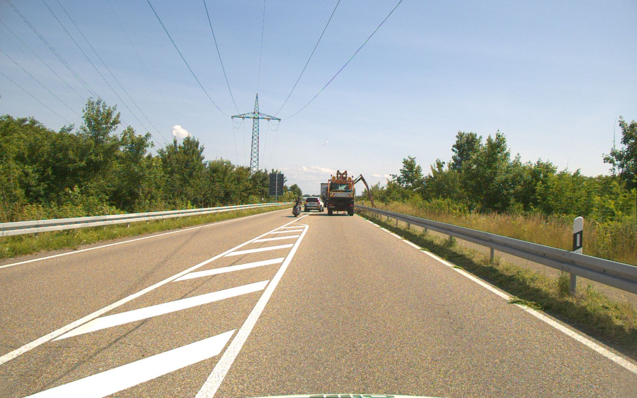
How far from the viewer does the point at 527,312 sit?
7.31 meters

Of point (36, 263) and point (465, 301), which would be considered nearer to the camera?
point (465, 301)

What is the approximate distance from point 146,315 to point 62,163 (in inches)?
890

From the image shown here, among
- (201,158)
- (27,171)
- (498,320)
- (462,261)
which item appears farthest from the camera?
(201,158)

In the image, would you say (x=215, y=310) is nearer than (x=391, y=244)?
Yes

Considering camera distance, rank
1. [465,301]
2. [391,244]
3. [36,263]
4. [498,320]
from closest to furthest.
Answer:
[498,320] → [465,301] → [36,263] → [391,244]

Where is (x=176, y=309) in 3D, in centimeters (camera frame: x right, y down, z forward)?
(-207, 153, 751)

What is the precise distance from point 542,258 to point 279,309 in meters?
4.79

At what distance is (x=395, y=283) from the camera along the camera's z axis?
9.62 m

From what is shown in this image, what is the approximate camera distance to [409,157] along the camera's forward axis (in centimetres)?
6846

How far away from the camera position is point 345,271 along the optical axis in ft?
36.4

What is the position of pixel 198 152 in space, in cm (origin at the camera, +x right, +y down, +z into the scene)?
(-1299, -428, 5543)

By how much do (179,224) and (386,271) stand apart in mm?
15497

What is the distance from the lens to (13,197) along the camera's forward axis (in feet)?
81.8

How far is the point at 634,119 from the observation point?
27416mm

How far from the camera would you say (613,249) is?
12.9 m

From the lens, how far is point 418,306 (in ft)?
24.7

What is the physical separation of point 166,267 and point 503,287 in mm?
6797

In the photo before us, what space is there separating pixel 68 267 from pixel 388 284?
21.7 feet

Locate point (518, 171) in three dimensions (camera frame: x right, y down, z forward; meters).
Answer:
(14.20, -1.70, 39.18)

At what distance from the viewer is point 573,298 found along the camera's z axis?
304 inches

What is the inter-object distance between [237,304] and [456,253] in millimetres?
7899
